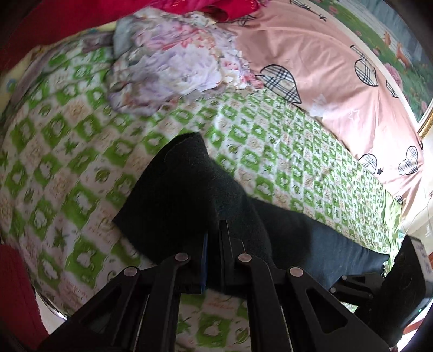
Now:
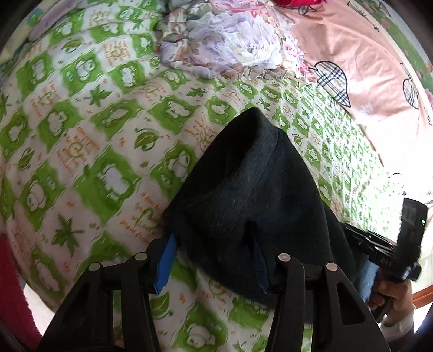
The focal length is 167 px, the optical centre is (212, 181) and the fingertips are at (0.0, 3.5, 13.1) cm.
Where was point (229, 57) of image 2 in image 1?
[166, 91]
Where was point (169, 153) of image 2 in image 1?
[117, 181]
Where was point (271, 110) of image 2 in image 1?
[205, 129]
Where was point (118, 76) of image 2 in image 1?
[81, 129]
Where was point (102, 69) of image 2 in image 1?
[69, 126]
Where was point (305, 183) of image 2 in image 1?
[218, 190]
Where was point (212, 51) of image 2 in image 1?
[151, 90]
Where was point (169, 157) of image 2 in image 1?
[117, 184]
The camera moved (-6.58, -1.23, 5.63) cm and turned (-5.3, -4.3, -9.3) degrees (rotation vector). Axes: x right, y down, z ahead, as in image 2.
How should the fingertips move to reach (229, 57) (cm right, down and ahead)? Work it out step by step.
Same point in image 1: (166, 91)
Lens distortion: too large to triangulate
Depth by eye ≈ 21.4 cm
Right of the camera ≈ 2.8 cm
Down from the camera ≈ -20.1 cm
Offset = (right, down, depth) - fingertips = (2.8, -20.1, 21.4) - (0.0, 3.5, 13.1) = (2.8, -23.6, 8.3) cm
Between the fingers? no
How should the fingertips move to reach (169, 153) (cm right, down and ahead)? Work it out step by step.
Same point in image 1: (117, 181)
Lens distortion: too large to triangulate
Depth by eye ≈ 13.2 cm
Right of the camera ≈ -3.6 cm
Down from the camera ≈ -2.3 cm
Offset = (right, down, depth) - fingertips = (-3.6, -2.3, 13.2) - (0.0, 3.5, 13.1) = (-3.6, -5.8, 0.1) cm
Between the fingers? no
